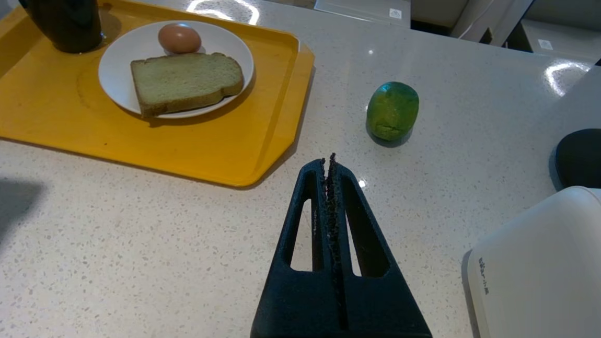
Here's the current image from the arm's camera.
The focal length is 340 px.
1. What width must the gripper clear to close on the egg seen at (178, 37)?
5.5 centimetres
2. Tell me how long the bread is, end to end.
13.5 centimetres
